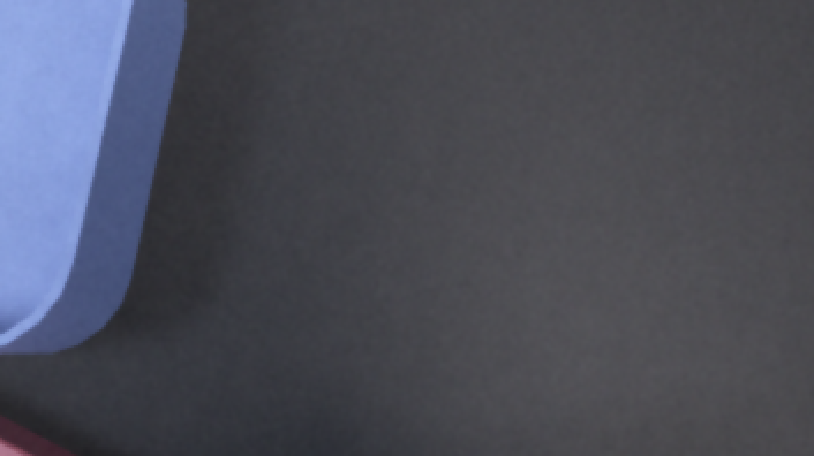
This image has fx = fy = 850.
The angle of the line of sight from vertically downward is 8 degrees.
